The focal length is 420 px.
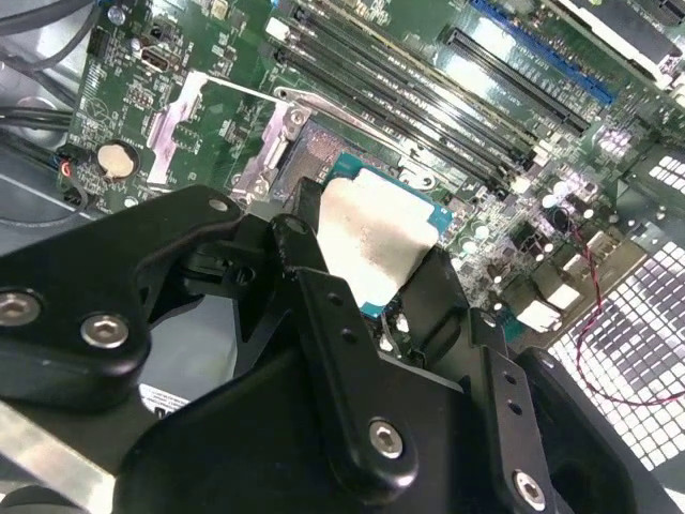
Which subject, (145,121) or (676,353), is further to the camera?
(676,353)

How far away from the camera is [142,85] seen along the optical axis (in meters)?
0.225

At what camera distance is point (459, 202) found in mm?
250

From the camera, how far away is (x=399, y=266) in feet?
0.497

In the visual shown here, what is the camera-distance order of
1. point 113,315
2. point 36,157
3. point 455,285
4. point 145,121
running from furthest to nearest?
point 36,157
point 145,121
point 455,285
point 113,315

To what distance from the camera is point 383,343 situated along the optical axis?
290 mm

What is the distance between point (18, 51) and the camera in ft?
0.756

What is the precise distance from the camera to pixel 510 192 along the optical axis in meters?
0.232

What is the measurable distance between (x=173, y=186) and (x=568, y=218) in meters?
0.234

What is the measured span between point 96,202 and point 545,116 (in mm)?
265

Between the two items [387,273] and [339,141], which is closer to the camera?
[387,273]

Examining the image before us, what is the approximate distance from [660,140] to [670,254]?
64 mm

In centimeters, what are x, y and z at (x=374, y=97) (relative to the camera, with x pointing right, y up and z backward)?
(1.8, 8.3, -22.4)

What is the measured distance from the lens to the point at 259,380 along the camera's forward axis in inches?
2.76

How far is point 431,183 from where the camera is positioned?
0.815 ft

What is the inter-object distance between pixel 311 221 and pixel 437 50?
141 millimetres

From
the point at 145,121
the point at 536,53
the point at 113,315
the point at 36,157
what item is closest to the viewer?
the point at 113,315

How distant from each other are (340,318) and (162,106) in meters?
0.201

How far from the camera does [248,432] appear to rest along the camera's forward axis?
0.061 m

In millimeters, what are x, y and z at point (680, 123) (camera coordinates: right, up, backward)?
(142, 55, -175)

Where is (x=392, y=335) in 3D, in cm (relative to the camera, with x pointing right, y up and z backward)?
(3.5, -5.5, -28.9)

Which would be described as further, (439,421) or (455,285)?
(455,285)

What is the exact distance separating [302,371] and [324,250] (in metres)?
0.075
